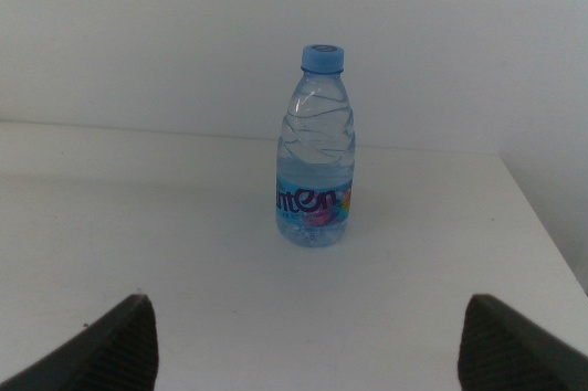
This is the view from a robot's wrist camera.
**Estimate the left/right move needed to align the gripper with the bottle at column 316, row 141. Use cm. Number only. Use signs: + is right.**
+2.0

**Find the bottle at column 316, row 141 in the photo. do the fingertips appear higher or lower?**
lower

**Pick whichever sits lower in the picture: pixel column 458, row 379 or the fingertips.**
pixel column 458, row 379

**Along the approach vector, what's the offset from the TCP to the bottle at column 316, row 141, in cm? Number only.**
28.3

